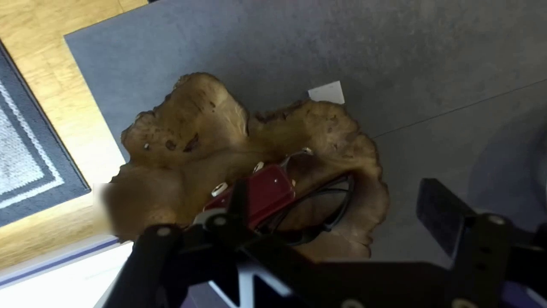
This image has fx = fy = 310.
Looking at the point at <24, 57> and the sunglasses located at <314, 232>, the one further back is the point at <24, 57>.
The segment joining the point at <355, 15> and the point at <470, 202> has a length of 28.3 cm.
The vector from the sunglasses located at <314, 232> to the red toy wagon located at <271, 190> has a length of 8.0 cm.
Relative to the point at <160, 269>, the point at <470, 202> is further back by 32.4 cm.
